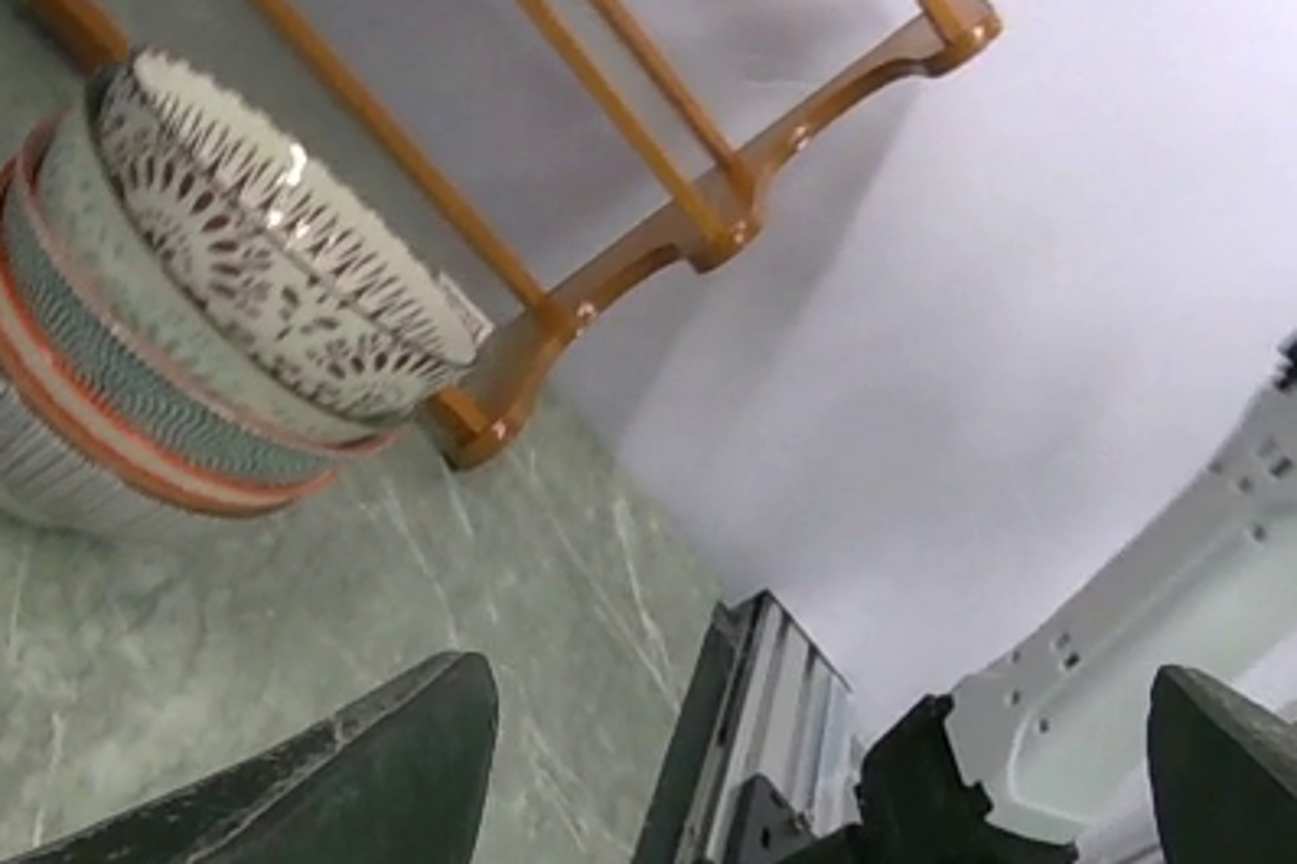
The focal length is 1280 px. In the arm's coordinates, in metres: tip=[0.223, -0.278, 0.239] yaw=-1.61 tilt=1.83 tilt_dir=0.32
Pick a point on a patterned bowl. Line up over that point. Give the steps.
Patterned bowl: pixel (73, 190)
Going straight down, the gripper lands: below the picture
Error right in the picture ≈ -0.131 m
Error up in the picture ≈ 0.169 m
Picture right, in the arm's axes = (cos(yaw), sin(yaw)) = (cos(-1.61), sin(-1.61)) = (-0.039, -0.999)
Picture up, in the arm's axes = (-sin(yaw), cos(yaw)) = (0.999, -0.039)
Move = error right × picture right + error up × picture up = -0.131 × (-0.039, -0.999) + 0.169 × (0.999, -0.039) = (0.174, 0.124) m
Target = tip + move = (0.223, -0.278) + (0.174, 0.124) = (0.397, -0.154) m
Length of the move = √(0.174² + 0.124²) = 0.214 m
Lined up to begin with (within 0.02 m)? 0.214 ≥ 0.02, so no
